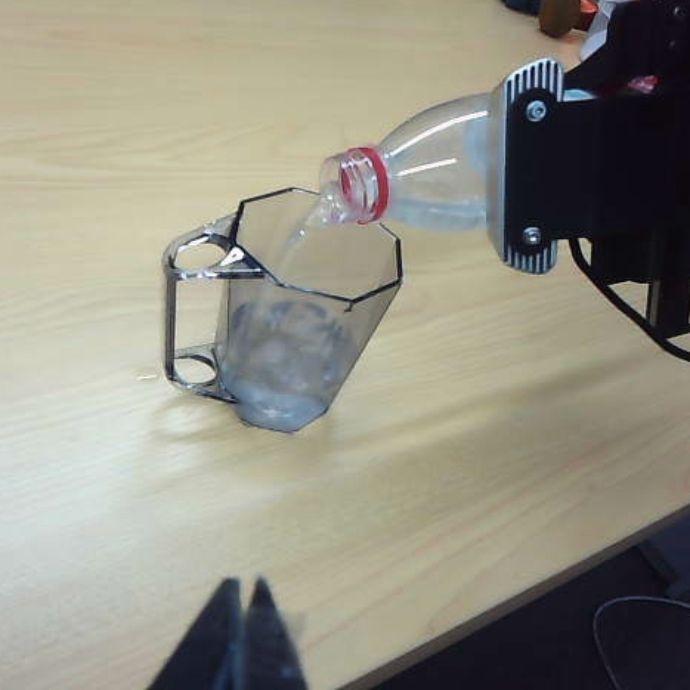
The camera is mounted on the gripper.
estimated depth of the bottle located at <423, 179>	283 millimetres
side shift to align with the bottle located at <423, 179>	Right: 55 millimetres
